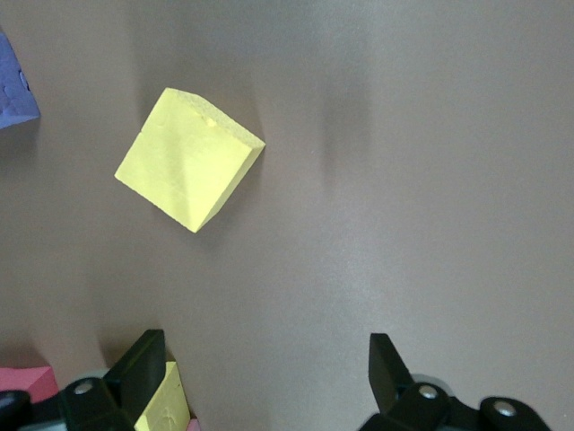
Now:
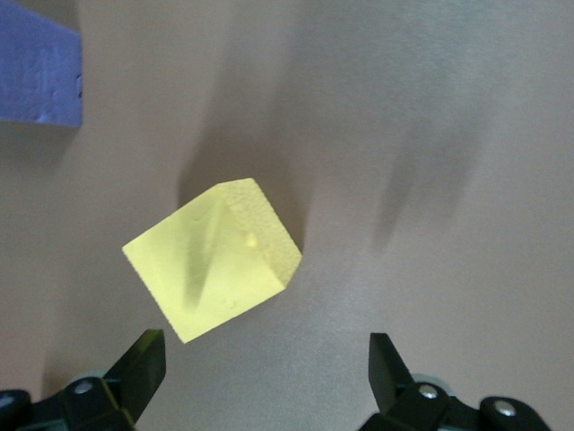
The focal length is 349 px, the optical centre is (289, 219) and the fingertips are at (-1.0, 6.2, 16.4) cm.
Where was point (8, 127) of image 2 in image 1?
out of view
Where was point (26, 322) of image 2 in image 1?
[65, 309]
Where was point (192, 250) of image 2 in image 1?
[169, 151]
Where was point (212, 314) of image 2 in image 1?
[204, 196]
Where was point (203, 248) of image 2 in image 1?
[177, 146]
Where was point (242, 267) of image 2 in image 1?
[213, 146]
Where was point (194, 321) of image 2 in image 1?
[192, 209]
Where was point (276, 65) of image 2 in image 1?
out of view
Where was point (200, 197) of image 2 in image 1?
[158, 103]
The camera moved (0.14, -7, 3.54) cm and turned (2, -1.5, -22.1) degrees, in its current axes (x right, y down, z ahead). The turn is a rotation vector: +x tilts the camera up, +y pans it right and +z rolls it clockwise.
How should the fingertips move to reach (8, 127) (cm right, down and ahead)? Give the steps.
Match in image 1: out of view, so can't triangulate
Estimated depth ≈ 24.4 cm
Right of the camera ≈ -19.9 cm
Down from the camera ≈ -6.5 cm
From the fingertips = (right, down, depth) - fingertips = (-19.9, -6.5, 24.4) - (-1.0, 6.2, 16.4) = (-18.9, -12.7, 8.0) cm
Is that point where the fingertips would close? no
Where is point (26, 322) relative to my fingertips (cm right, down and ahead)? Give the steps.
Match in image 1: (65, 309)
Lens distortion: small
With the camera's turn undone = (65, 309) rotated by (-2, 1.5, 22.1) degrees = (57, 232)
Shift in y = 232 - 322 = -90 px
Pixels from centre = 232 - 219 = 13 px
Depth = (focal length · move down - pixels from centre · move ahead) / shift = (349 · (-7) - 13 · 3.54) / (-90) = (-2443 - 46.02) / (-90) = -2489.02 / (-90) = 27.7 cm
Right of the camera ≈ -21.2 cm
Down from the camera ≈ 8.3 cm
From the fingertips = (right, down, depth) - fingertips = (-21.2, 8.3, 27.7) - (-1.0, 6.2, 16.4) = (-20.2, 2.1, 11.3) cm
Is that point where the fingertips would close? no
